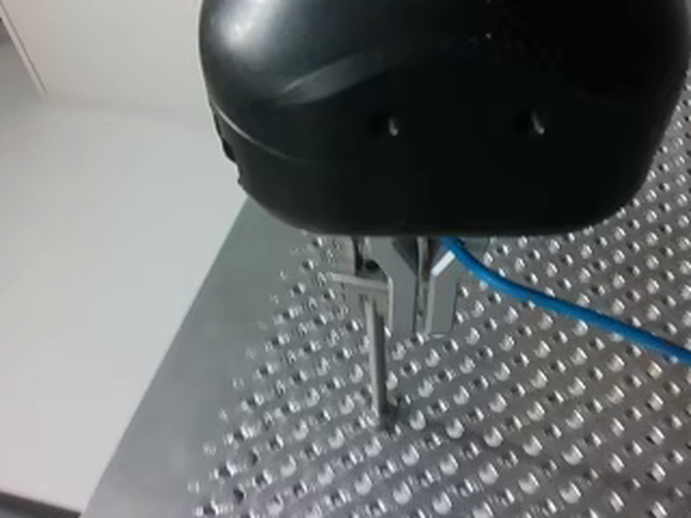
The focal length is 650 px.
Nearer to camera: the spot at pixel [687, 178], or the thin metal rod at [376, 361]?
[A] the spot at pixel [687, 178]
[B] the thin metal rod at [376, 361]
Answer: [B] the thin metal rod at [376, 361]
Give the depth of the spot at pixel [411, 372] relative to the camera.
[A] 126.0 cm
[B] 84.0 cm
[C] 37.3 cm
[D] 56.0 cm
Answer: [C] 37.3 cm
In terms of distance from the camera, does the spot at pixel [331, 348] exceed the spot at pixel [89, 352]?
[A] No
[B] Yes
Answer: [A] No
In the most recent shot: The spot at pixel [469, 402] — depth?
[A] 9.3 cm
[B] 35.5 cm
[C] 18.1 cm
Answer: [B] 35.5 cm
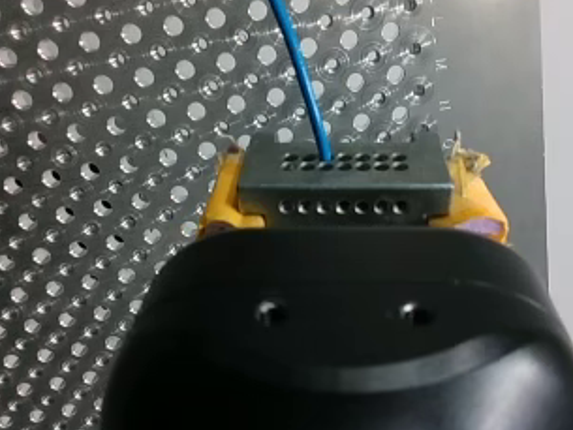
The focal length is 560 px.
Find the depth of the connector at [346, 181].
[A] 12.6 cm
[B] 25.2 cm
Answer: [A] 12.6 cm
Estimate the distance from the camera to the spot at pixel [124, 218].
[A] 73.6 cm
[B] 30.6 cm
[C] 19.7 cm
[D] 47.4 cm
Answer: [B] 30.6 cm
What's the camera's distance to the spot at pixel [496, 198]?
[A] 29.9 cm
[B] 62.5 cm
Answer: [A] 29.9 cm
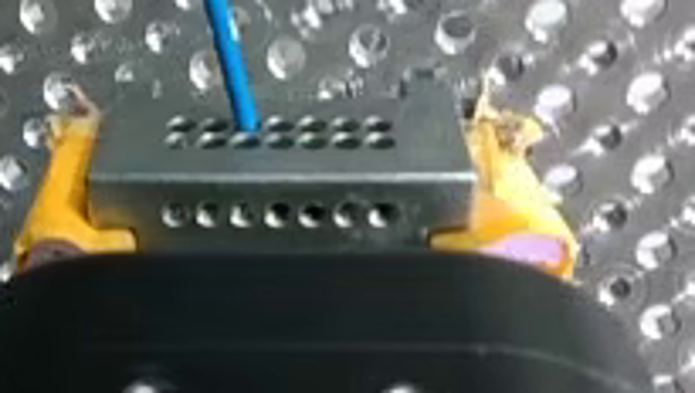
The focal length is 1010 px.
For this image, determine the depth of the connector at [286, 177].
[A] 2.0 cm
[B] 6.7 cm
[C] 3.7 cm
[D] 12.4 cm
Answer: [D] 12.4 cm
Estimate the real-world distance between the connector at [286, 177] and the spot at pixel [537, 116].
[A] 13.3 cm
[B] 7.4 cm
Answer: [A] 13.3 cm
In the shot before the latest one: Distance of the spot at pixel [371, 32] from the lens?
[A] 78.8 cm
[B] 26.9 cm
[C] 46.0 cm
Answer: [B] 26.9 cm
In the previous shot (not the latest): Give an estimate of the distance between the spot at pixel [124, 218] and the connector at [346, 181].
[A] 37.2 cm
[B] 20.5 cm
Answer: [B] 20.5 cm
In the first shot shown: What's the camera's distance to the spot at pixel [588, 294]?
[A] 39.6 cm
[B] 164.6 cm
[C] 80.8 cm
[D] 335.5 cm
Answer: [A] 39.6 cm
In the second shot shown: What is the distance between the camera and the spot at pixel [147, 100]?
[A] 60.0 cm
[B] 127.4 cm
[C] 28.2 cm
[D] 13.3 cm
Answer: [C] 28.2 cm
